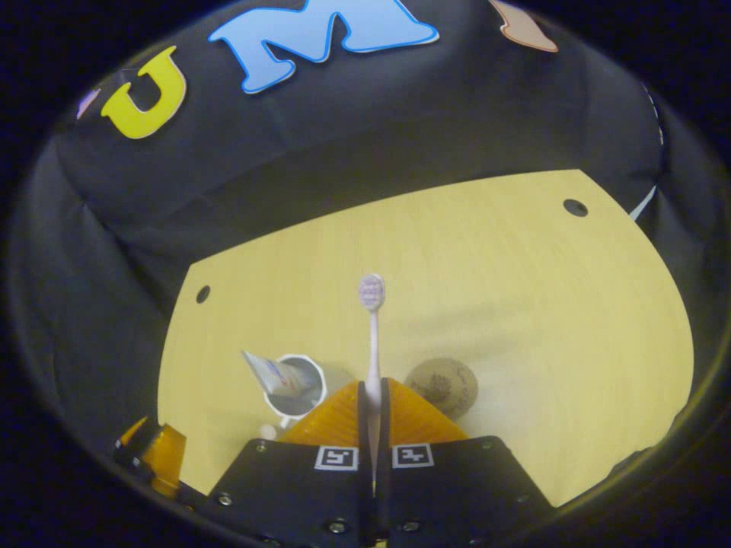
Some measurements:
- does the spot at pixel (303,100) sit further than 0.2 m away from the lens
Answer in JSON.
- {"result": true}
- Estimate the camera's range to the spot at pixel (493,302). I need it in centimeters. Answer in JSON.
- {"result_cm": 31.3}
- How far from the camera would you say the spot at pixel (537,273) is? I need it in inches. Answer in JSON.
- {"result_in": 12.2}
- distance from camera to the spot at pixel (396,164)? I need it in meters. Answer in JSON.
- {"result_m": 0.437}
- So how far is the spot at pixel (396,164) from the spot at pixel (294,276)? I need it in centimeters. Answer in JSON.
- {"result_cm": 32.5}
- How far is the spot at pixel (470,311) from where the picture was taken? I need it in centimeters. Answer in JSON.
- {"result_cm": 31.7}
